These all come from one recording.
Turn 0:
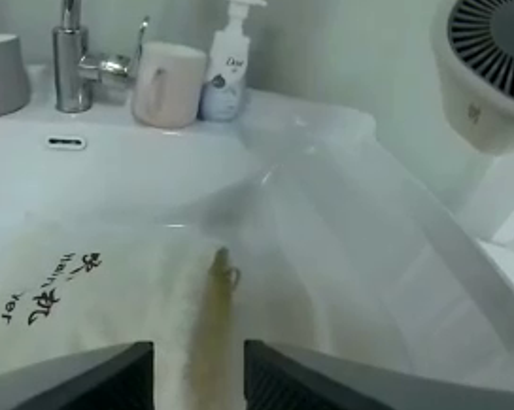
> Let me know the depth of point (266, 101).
45.8 centimeters
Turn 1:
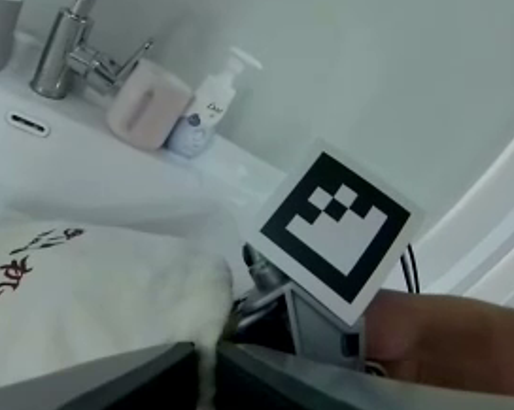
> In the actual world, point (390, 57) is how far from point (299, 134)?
29.1 centimeters
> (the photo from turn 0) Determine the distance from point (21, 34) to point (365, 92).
74.4 centimeters
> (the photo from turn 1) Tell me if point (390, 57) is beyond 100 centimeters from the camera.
Nope
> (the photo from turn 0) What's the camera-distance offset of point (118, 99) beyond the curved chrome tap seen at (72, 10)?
11.7 centimeters
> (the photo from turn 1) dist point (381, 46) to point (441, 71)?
22.6 centimeters
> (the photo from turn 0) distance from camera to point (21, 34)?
37.9 centimeters
